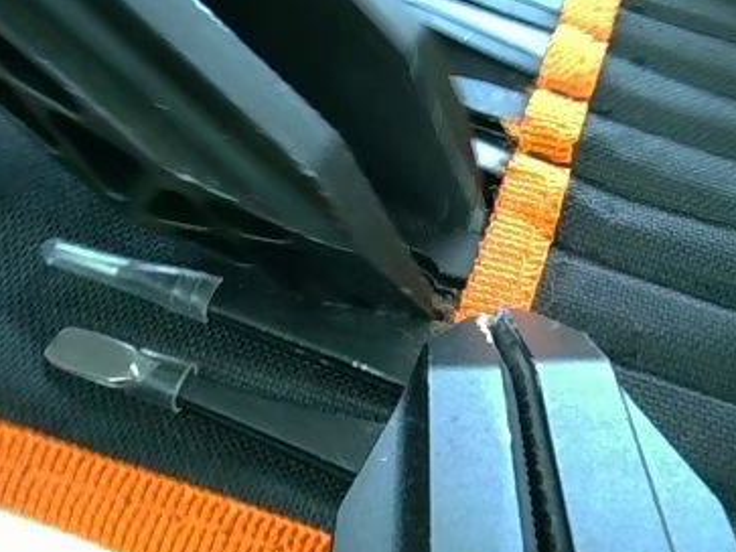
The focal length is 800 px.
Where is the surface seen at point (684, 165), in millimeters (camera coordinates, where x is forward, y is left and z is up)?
(136, -55, 19)

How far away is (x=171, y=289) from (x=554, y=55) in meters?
0.084

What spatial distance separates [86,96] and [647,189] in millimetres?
90

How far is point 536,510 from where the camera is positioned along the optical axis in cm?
6.3

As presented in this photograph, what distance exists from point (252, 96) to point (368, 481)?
4.5 centimetres

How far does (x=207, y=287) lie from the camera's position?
120 millimetres

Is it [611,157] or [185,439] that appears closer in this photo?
[185,439]

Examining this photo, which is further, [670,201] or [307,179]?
[670,201]

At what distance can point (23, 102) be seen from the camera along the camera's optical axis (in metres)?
0.101

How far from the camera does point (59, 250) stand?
123 mm

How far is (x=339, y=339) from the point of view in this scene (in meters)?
0.115

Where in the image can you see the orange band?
(550, 139)

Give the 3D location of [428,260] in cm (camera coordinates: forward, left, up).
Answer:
(12.0, -0.9, 0.2)

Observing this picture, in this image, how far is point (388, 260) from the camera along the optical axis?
104mm

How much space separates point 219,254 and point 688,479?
0.254ft

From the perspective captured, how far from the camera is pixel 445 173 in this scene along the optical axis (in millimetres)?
117

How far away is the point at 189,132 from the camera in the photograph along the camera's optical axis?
9.1cm

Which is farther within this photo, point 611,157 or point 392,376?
point 611,157
